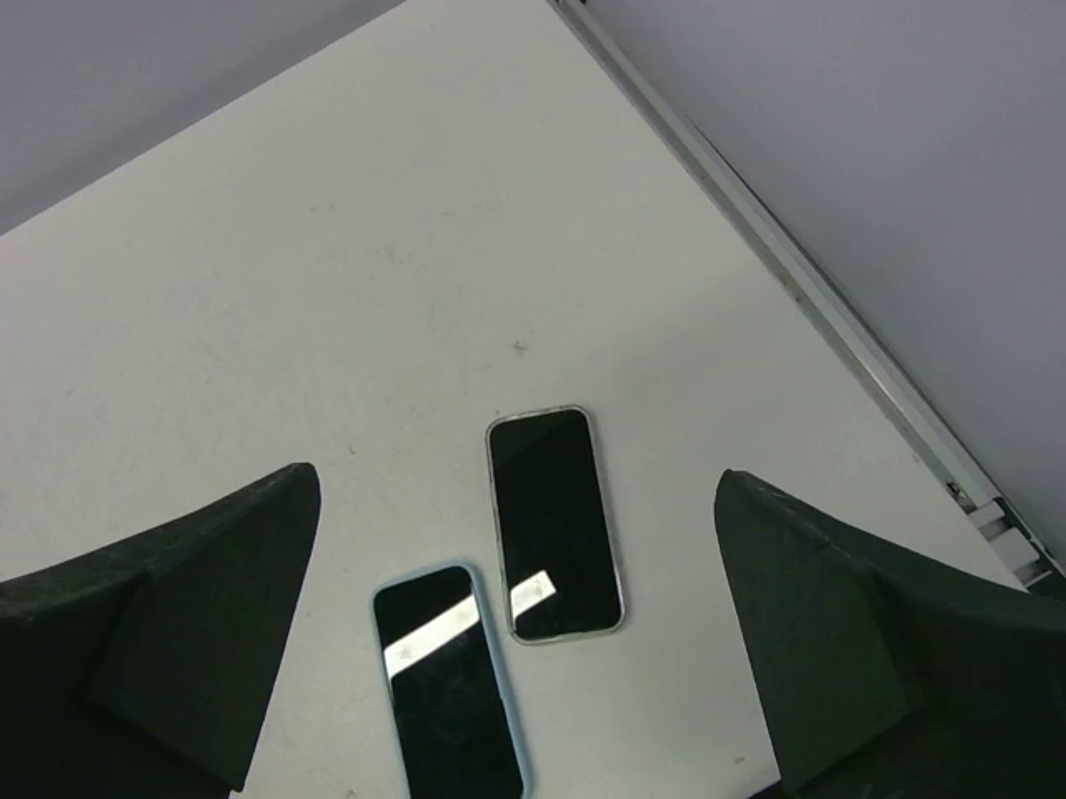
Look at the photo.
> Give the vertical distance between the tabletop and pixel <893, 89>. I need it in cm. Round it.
~14 cm
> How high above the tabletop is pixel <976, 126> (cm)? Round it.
~15 cm
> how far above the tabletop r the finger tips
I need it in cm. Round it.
~29 cm
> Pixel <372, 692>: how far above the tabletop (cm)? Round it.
~0 cm
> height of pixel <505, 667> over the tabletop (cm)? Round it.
~0 cm
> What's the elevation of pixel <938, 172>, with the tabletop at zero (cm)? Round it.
~12 cm
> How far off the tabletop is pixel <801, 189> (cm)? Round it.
~3 cm
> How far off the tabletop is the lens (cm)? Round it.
~44 cm
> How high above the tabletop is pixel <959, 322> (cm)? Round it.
~5 cm
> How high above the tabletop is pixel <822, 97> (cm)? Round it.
~10 cm
